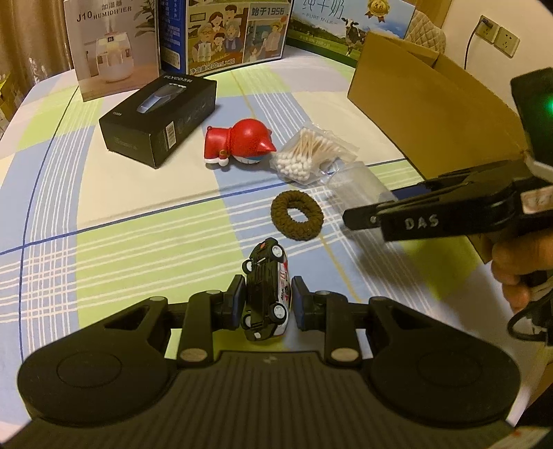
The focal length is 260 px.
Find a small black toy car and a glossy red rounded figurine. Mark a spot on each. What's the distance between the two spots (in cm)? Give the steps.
Small black toy car: at (265, 268), depth ≈ 14.9 cm
Glossy red rounded figurine: at (246, 141), depth ≈ 23.5 cm
Difference across the image ≈ 10.4 cm
Depth difference = 23.5 − 14.9 = 8.6 cm
Straight-line distance = √(difference across the image² + depth difference²) = √(10.4² + 8.6²) = 13.5 cm
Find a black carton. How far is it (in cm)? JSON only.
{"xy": [144, 128], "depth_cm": 21.6}
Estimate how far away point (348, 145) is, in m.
0.312
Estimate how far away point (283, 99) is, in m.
0.356
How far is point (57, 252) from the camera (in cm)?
17.7
